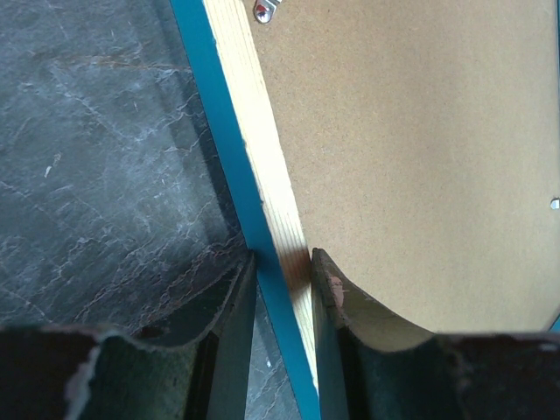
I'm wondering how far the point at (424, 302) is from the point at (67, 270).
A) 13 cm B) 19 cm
B
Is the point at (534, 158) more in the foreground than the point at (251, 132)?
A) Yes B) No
B
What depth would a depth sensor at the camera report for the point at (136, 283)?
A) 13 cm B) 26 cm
A
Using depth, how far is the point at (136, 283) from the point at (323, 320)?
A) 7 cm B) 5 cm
A
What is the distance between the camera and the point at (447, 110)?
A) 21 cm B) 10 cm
A
